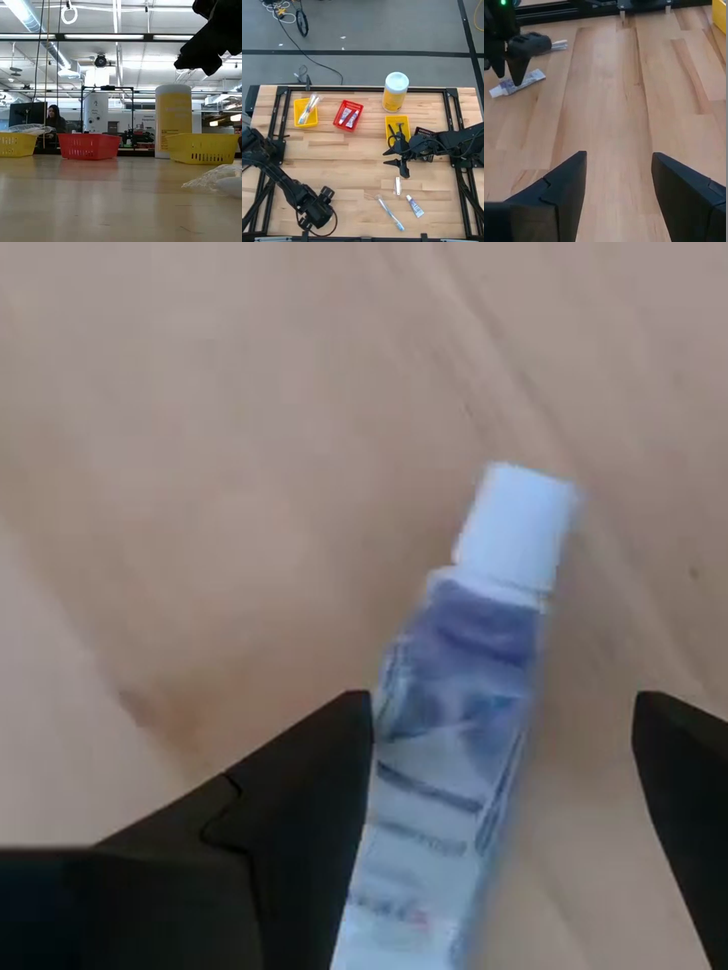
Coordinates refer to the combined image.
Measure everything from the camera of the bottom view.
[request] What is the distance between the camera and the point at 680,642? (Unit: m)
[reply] 0.116 m.
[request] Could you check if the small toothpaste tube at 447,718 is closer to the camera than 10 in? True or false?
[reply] True.
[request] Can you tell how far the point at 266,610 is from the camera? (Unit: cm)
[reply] 12.3 cm.
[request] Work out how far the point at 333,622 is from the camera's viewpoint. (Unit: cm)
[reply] 12.2 cm.
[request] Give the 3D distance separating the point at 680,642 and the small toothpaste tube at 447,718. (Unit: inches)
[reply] 1.9 in.
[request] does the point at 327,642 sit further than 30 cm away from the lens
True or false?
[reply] False.
